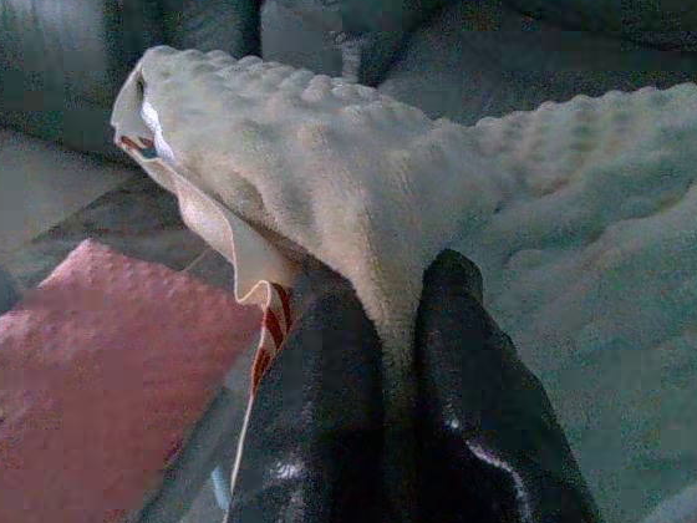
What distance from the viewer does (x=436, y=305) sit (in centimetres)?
6.9

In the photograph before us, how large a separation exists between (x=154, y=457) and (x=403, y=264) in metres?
0.403

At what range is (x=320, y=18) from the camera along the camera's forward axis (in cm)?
69.8

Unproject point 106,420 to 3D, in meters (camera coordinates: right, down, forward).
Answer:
(-0.195, 0.128, 0.410)

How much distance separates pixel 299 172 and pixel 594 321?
0.064 metres

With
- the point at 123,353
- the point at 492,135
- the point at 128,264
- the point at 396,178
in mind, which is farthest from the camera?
the point at 128,264

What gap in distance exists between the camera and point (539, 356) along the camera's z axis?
0.096m

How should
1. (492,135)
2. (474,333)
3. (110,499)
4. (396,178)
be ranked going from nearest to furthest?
1. (474,333)
2. (396,178)
3. (492,135)
4. (110,499)

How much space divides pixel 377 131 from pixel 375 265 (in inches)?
1.95

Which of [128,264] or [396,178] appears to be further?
[128,264]

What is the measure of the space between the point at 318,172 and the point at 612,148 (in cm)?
9.0

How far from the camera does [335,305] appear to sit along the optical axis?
67 millimetres

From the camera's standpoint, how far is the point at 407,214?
0.263 ft

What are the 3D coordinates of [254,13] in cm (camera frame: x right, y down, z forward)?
(-14.8, -39.2, 78.8)

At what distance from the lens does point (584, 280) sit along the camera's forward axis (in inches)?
4.16

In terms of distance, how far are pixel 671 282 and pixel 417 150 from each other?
0.059 m

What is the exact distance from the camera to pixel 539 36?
2.829 feet

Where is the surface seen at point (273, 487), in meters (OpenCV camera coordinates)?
(-0.008, 0.025, 0.056)

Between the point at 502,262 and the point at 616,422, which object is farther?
the point at 502,262

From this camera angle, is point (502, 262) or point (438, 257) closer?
point (438, 257)

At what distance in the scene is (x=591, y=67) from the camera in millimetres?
819

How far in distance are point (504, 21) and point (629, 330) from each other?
93.0cm

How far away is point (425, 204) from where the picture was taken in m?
0.087
